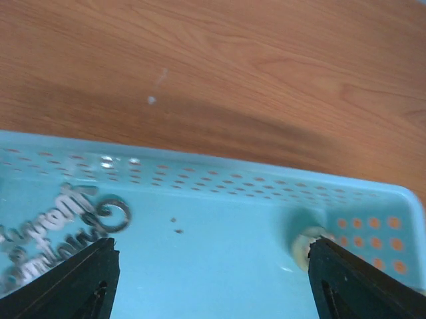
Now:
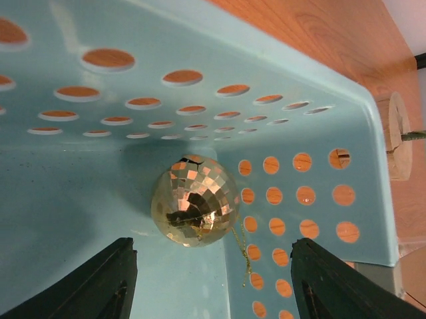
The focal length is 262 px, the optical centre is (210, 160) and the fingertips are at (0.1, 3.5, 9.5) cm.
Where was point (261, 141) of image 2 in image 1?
[350, 208]
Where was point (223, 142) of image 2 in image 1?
[328, 207]
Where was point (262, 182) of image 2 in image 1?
[352, 233]
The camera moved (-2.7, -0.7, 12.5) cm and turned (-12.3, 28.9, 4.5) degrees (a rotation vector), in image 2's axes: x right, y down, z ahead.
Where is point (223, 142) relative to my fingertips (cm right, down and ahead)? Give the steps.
Match in image 1: (328, 207)
Lens distortion: small
Without the rotation = (328, 207) rotated by (12.3, -28.9, -4.5) degrees = (189, 144)
Shift in x = 189 − 223 = -34 px
Pixels from centre = 189 − 210 = -21 px
Depth = (focal length × move right − pixels from centre × move ahead) ÷ shift = (262 × (-2.7) − (-21) × 12.5) ÷ (-34) = (-707.4 − (-262.5)) ÷ (-34) = -444.9 ÷ (-34) = 13.1 cm
Right of the camera = (x − centre x) × depth ÷ focal length = (223 − 210) × 13.1 ÷ 262 = 0.6 cm
Down from the camera = (y − centre y) × depth ÷ focal length = (142 − 160) × 13.1 ÷ 262 = -0.9 cm
From the fingertips = (right, down, depth) − fingertips = (0.6, -0.9, 13.1) − (0.1, 3.5, 9.5) = (0.5, -4.4, 3.6) cm
Would closing now pinch that exact spot? no
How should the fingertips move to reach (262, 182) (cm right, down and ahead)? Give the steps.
Match in image 1: (352, 233)
Lens distortion: small
Without the rotation = (352, 233) rotated by (12.3, -28.9, -4.5) degrees = (208, 164)
Shift in x = 208 − 262 = -54 px
Pixels from centre = 208 − 210 = -2 px
Depth = (focal length × move right − pixels from centre × move ahead) ÷ shift = (262 × (-2.7) − (-2) × 12.5) ÷ (-54) = (-707.4 − (-25)) ÷ (-54) = -682.4 ÷ (-54) = 12.6 cm
Right of the camera = (x − centre x) × depth ÷ focal length = (262 − 210) × 12.6 ÷ 262 = 2.5 cm
Down from the camera = (y − centre y) × depth ÷ focal length = (182 − 160) × 12.6 ÷ 262 = 1.1 cm
From the fingertips = (right, down, depth) − fingertips = (2.5, 1.1, 12.6) − (0.1, 3.5, 9.5) = (2.4, -2.4, 3.1) cm
Would closing now pinch that exact spot? no
